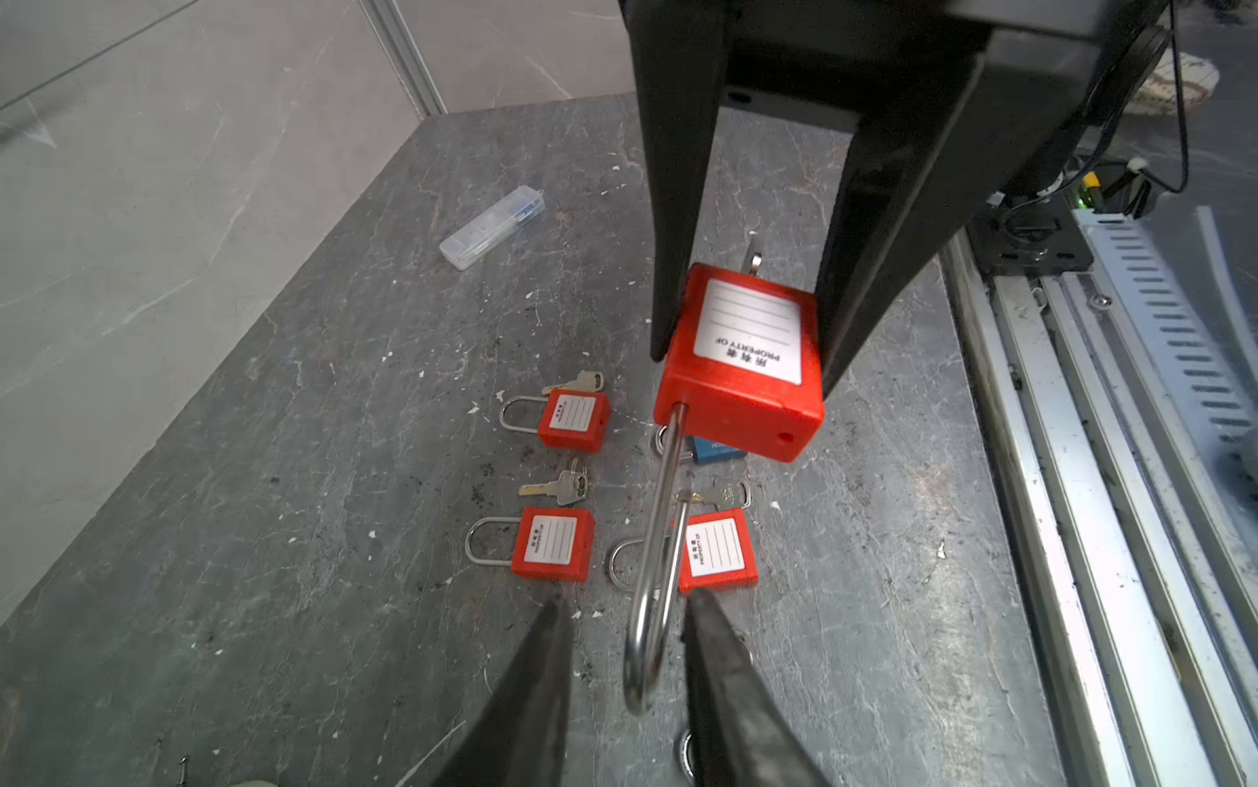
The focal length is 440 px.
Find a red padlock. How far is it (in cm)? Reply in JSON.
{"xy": [744, 356], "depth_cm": 10.8}
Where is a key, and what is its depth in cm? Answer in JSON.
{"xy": [587, 383], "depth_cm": 36.4}
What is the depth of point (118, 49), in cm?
40.7
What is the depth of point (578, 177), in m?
0.546
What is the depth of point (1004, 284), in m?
0.339
